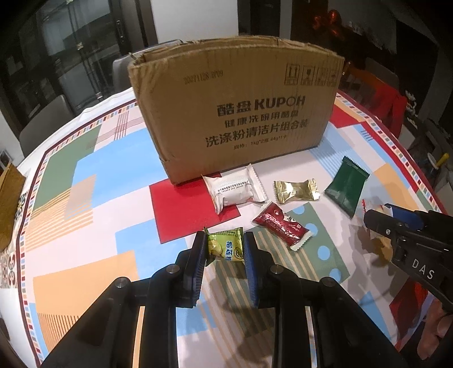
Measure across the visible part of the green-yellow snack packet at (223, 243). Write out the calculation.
Physical span ~ 1.8 cm
Edge pixels: (223, 231), (223, 258)
Span in pixels = 258 - 231 = 27 px
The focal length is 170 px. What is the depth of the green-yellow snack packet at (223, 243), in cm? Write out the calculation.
Depth = focal length * physical span / span in pixels = 170 * 1.8 / 27 = 11.3 cm
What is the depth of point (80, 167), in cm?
26.1
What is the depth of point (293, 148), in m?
0.229
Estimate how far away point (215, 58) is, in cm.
10.7
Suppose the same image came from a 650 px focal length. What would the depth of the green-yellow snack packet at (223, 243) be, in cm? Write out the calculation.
Depth = focal length * physical span / span in pixels = 650 * 1.8 / 27 = 43.3 cm
